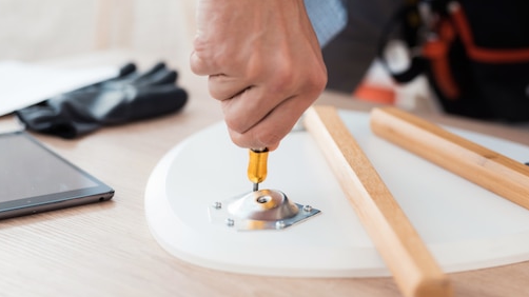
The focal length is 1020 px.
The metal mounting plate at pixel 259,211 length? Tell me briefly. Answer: Roughly 3.8 inches at its longest.
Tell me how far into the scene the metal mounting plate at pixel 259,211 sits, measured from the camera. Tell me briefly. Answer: It's about 34.4 inches away.
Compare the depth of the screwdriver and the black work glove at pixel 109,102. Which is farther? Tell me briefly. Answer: My answer is the black work glove.
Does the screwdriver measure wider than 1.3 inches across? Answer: no
